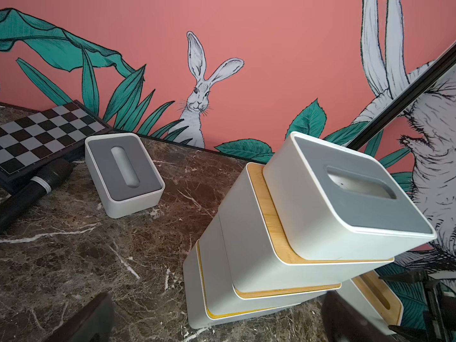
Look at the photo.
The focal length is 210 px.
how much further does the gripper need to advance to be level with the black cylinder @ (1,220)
222 mm.
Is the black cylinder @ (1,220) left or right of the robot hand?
Left.
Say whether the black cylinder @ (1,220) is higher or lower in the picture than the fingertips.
Higher.
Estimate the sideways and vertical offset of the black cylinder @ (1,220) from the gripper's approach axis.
Left 349 mm, down 123 mm.
